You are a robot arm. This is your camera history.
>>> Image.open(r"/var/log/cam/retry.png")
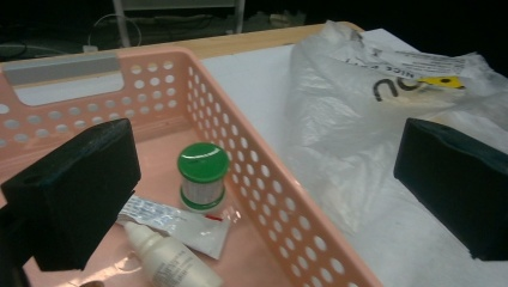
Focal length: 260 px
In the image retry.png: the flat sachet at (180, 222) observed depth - 20.7 cm
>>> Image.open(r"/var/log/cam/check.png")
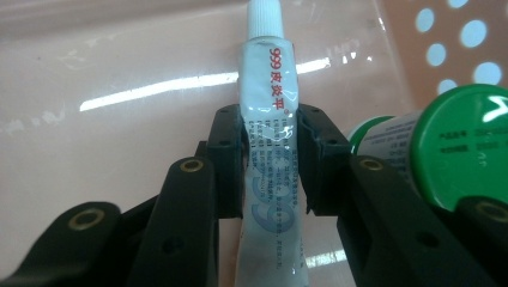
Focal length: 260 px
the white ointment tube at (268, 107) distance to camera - 9.1 cm
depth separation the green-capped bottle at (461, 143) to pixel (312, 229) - 4.9 cm
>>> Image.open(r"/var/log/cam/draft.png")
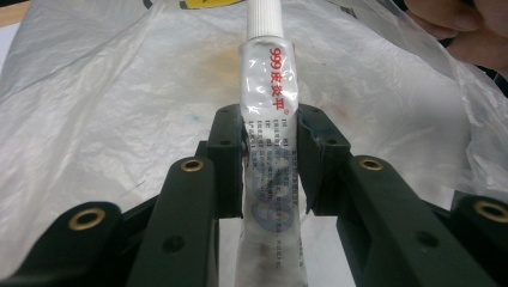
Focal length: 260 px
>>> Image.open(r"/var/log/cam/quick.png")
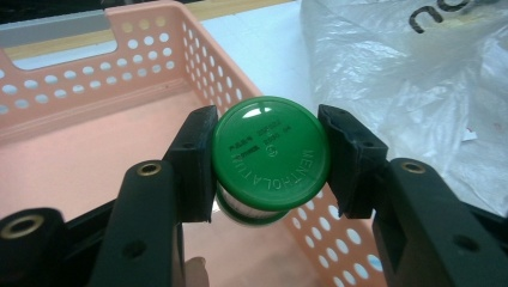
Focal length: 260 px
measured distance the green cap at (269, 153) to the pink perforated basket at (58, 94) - 24.1 cm
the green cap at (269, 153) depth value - 9.3 cm
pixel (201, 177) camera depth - 7.9 cm
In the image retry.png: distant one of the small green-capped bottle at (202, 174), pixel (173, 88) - pixel (173, 88)
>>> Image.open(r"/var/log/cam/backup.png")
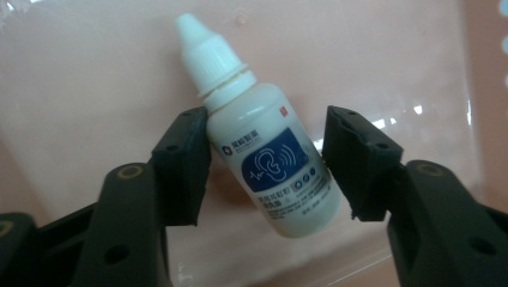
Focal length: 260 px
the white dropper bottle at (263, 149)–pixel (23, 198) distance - 9.4 cm
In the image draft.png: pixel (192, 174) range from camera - 7.2 cm
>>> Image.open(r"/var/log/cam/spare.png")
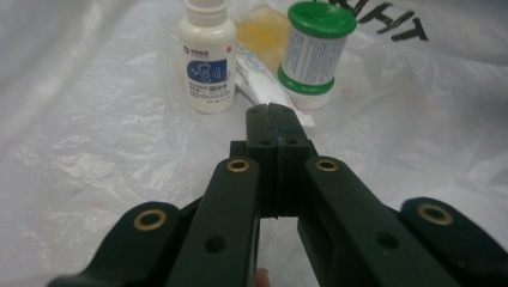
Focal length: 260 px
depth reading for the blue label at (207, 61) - 14.5 cm
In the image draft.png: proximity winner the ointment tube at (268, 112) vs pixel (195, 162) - pixel (195, 162)
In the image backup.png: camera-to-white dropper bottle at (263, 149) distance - 8.2 cm
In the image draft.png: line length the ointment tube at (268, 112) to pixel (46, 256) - 7.3 cm
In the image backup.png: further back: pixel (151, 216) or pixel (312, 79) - pixel (312, 79)
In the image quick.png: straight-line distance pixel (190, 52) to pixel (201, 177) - 20.2 cm
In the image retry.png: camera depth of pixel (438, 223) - 26.3 cm
